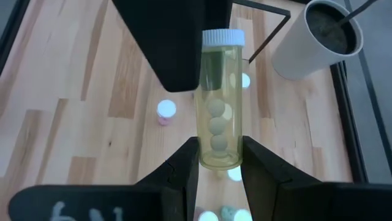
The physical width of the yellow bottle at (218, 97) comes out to 0.9 inches.
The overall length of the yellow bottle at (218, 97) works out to 2.5 inches.
